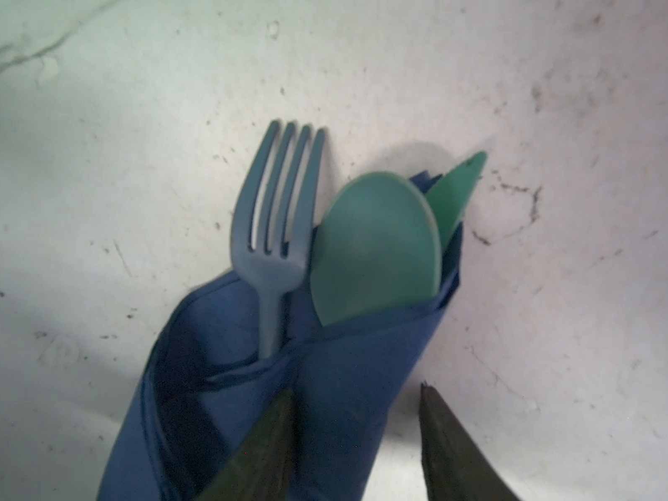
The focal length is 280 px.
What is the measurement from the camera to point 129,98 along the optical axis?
0.094 m

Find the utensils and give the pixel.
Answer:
[360,268]

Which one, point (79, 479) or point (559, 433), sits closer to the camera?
point (559, 433)

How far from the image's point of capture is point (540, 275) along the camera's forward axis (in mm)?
83

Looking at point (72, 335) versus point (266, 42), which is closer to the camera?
point (266, 42)

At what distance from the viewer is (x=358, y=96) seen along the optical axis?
0.083 m

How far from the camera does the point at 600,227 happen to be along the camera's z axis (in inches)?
3.09

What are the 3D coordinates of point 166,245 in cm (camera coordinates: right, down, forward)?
(-5.7, -0.2, 10.1)

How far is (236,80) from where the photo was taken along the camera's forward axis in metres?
0.088

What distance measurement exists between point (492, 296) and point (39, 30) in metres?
0.165

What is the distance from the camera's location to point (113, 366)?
11.3 centimetres

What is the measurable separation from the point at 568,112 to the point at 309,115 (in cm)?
7.5

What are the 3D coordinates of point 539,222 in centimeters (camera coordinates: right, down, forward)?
(6.3, -0.8, 8.1)

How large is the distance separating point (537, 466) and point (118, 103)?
181 mm

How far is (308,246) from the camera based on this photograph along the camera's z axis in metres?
0.080

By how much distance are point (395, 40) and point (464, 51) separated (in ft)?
0.065

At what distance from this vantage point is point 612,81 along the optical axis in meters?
0.072

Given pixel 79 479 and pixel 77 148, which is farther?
pixel 79 479
